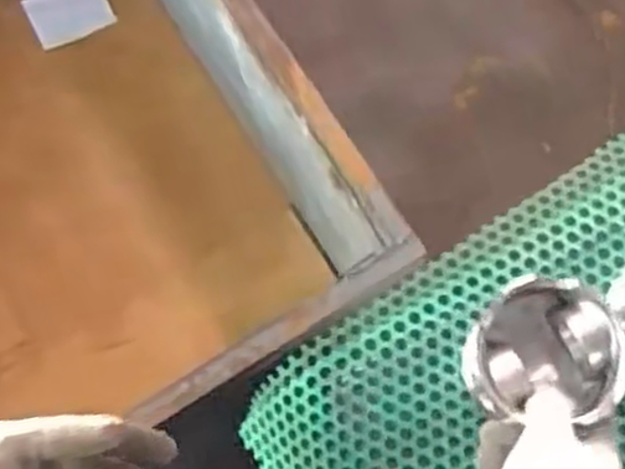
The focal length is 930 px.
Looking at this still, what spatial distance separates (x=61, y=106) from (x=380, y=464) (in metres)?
0.83

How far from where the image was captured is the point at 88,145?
1.26 meters

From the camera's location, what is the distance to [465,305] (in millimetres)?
632

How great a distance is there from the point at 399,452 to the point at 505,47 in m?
1.14

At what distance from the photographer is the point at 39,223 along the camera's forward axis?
1217 mm

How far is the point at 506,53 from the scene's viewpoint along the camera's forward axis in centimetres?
160.1

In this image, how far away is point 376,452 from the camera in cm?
60.9

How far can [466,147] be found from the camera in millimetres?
1644

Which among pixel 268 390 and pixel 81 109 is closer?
pixel 268 390

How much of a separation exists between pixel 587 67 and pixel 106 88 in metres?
0.81

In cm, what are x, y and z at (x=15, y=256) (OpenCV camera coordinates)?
(-37.8, 2.9, 122.1)

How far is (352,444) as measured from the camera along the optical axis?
61.3cm

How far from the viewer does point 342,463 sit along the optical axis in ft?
2.02

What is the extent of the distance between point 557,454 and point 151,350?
771mm

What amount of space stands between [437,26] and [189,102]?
0.55 metres

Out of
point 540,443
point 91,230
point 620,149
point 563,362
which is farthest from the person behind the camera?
point 91,230

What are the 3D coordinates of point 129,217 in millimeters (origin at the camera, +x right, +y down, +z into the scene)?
(-233, -21, 1216)

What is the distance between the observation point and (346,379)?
0.62 metres

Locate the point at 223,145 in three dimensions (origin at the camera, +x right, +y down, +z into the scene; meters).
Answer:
(-0.117, -0.118, 1.256)

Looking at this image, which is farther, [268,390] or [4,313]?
[4,313]

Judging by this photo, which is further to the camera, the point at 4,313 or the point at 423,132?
the point at 423,132

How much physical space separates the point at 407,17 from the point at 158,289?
747mm

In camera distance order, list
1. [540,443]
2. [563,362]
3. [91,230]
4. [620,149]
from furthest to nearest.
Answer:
[91,230]
[620,149]
[563,362]
[540,443]
